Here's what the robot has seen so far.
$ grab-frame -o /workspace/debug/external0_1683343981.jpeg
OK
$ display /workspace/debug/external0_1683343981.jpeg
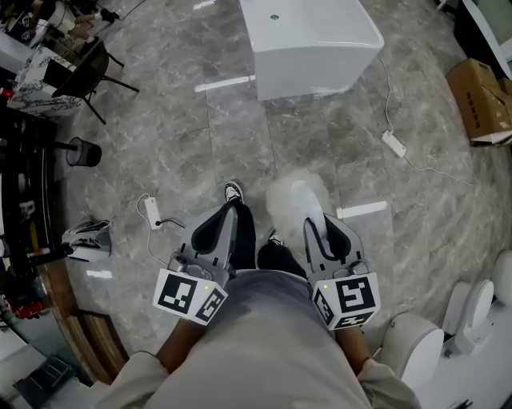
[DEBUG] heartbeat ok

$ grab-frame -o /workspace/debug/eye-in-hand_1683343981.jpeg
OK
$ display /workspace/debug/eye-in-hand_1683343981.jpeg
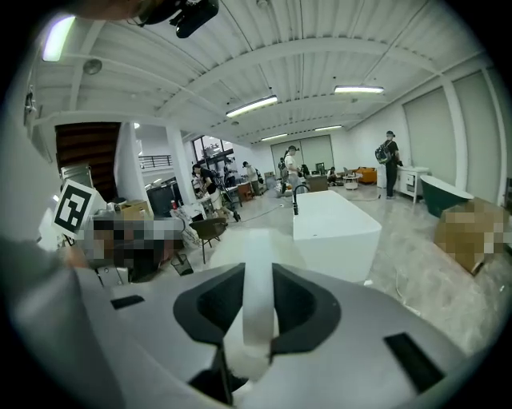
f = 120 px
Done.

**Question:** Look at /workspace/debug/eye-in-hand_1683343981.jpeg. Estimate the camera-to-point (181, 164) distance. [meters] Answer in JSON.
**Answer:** {"result_m": 2.30}

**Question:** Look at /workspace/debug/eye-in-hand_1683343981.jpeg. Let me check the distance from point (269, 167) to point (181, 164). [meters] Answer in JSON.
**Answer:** {"result_m": 4.91}

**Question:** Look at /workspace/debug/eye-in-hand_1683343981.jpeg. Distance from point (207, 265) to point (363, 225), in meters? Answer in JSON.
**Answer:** {"result_m": 1.93}

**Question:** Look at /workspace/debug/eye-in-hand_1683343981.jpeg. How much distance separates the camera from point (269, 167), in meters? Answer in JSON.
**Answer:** {"result_m": 6.47}

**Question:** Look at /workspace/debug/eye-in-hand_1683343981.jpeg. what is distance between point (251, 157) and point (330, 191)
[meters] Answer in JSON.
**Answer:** {"result_m": 5.47}

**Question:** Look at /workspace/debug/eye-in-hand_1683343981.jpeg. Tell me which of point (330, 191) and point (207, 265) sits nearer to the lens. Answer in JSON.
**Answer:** {"result": "point (207, 265)"}

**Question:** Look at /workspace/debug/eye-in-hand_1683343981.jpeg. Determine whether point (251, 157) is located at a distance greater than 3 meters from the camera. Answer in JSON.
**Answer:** {"result": true}

